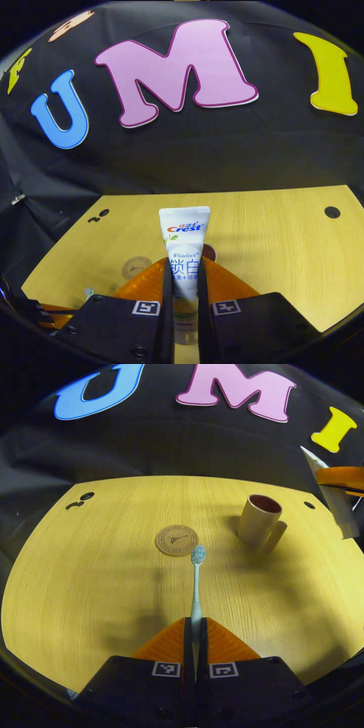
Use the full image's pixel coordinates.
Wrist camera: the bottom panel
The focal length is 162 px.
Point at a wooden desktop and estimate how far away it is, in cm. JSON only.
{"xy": [87, 576], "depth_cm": 24.7}
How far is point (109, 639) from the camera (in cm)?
18.1
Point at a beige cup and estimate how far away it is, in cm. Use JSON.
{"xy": [257, 520], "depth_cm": 29.7}
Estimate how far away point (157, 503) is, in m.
0.421
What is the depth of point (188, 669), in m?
0.061
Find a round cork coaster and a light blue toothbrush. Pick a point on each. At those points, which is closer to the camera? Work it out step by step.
Round cork coaster: pixel (177, 540), depth ≈ 33.2 cm
Light blue toothbrush: pixel (196, 586), depth ≈ 15.5 cm
Depths: 15.5 < 33.2
Answer: light blue toothbrush
